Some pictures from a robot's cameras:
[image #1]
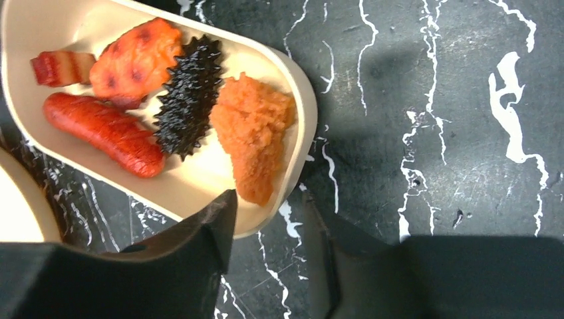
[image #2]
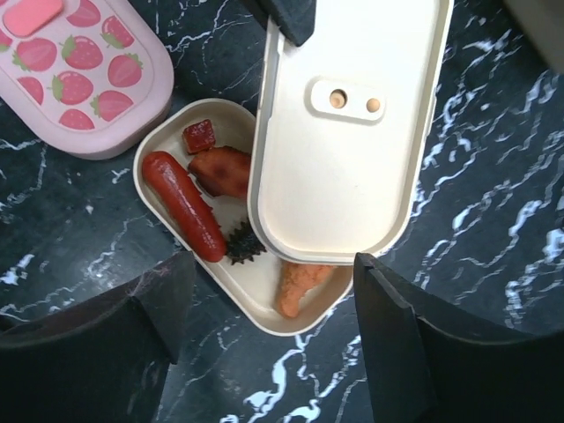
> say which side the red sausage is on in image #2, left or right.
left
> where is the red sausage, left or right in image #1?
left
